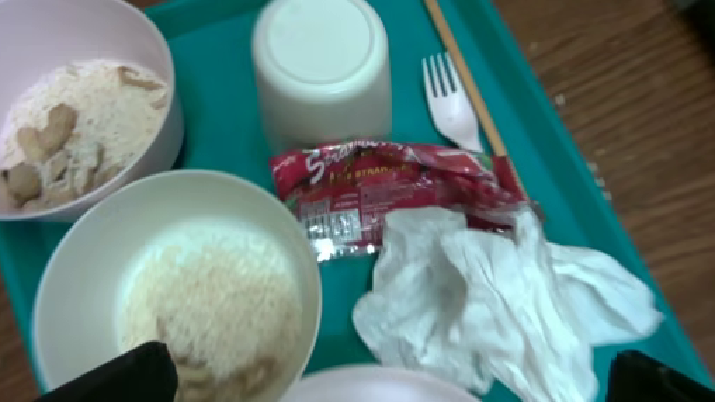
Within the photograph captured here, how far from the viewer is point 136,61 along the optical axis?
261 millimetres

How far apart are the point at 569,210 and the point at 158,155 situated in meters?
0.227

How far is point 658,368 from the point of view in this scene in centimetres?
7.7

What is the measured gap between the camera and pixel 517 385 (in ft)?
0.686

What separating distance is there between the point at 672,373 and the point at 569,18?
288mm

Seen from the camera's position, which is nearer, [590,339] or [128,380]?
[128,380]

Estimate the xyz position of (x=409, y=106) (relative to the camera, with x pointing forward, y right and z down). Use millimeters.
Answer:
(277, 32, -57)

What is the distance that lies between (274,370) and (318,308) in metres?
0.038

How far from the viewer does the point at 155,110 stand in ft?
0.855

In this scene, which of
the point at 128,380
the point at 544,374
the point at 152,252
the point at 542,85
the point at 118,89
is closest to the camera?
the point at 128,380

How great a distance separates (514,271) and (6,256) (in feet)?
0.831

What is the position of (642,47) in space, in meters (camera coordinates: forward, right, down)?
(0.297, 0.196, -0.106)

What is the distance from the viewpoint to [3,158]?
0.246 m

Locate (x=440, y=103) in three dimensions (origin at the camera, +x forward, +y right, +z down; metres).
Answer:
(0.274, 0.051, -0.059)

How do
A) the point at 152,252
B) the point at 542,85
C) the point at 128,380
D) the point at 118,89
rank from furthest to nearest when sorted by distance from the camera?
the point at 542,85 → the point at 118,89 → the point at 152,252 → the point at 128,380

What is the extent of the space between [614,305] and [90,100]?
0.298m

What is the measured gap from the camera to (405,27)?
289mm

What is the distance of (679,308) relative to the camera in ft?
0.834

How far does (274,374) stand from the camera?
210mm

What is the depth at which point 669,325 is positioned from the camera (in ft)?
0.777

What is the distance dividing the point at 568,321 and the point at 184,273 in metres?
0.191

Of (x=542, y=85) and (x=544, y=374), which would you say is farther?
(x=542, y=85)

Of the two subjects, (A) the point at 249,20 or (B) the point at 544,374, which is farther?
(A) the point at 249,20
